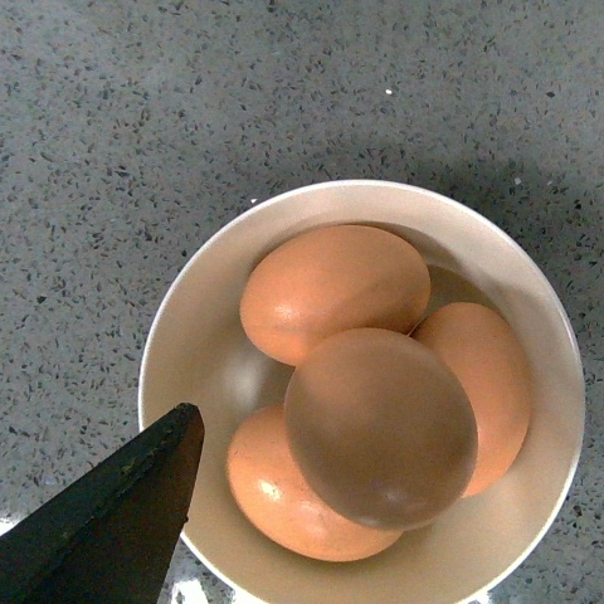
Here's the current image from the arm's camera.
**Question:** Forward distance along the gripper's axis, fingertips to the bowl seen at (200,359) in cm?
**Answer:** Approximately 4.8 cm

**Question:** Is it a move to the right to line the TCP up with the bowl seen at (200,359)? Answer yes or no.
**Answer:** No

